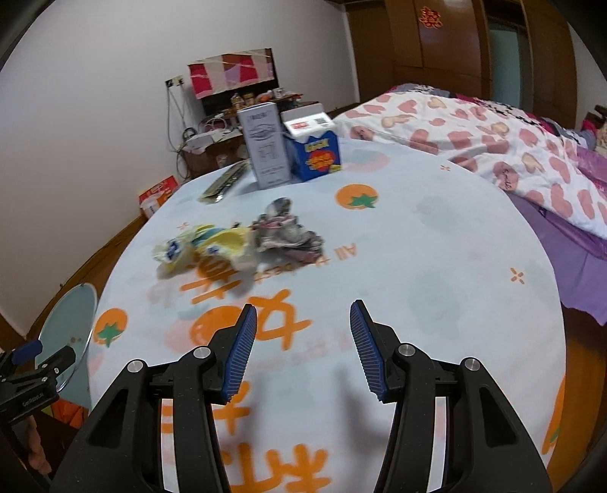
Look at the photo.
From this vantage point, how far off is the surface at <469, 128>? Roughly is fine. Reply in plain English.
The distance between the lens and the surface at <469, 128> is 648 mm.

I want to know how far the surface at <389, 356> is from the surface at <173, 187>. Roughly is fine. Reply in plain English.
A straight line from the surface at <389, 356> to the surface at <173, 187> would be 1965 mm long.

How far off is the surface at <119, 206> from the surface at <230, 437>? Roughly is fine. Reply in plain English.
The surface at <230, 437> and the surface at <119, 206> sit about 2094 mm from each other.

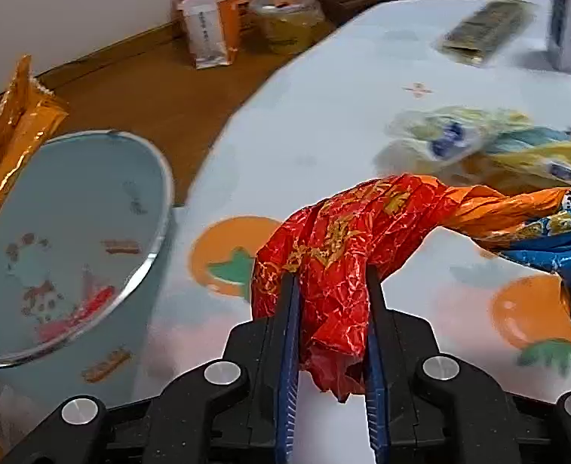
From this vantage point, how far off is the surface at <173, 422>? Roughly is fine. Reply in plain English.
The distance between the lens and the surface at <173, 422> is 70 mm.

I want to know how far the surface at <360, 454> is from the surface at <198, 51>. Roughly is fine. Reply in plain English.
A straight line from the surface at <360, 454> to the surface at <198, 51> would be 1691 mm long.

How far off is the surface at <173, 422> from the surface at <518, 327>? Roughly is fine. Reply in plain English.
The surface at <518, 327> and the surface at <173, 422> sit about 177 mm from each other.

